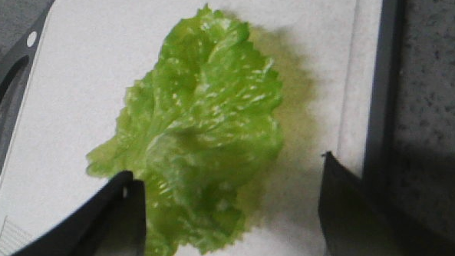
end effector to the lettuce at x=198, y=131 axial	40 mm
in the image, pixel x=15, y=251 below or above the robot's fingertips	below
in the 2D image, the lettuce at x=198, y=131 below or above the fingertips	above
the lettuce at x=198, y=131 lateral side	left
